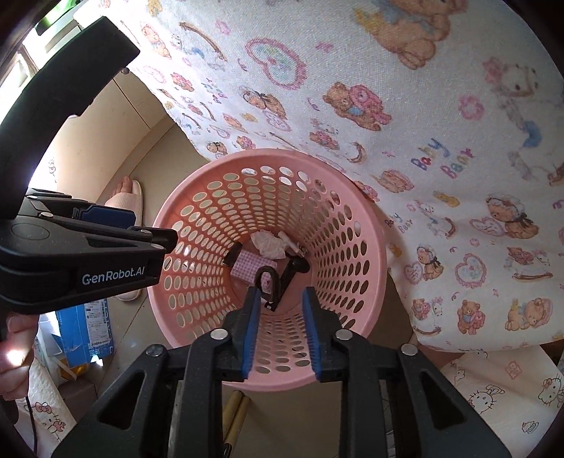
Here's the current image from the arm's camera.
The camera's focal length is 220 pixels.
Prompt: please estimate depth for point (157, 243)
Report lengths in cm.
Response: Point (157, 243) sits about 12.3 cm away.

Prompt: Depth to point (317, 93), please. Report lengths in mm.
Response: 90 mm from the camera.

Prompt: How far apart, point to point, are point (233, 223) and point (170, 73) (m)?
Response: Around 0.242 m, point to point.

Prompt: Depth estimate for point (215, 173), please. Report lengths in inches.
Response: Around 8.6 in.

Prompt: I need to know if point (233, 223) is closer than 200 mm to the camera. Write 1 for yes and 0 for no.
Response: 0

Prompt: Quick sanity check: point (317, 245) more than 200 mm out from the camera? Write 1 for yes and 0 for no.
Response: 1

